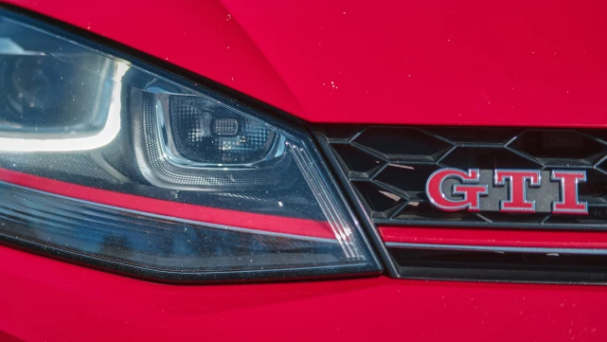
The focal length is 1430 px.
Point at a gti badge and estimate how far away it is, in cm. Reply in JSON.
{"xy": [507, 191], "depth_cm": 120.9}
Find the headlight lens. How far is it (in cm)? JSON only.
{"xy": [111, 161], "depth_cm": 127.1}
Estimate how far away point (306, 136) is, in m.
1.229
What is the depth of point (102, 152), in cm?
127.4
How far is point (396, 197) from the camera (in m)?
1.226
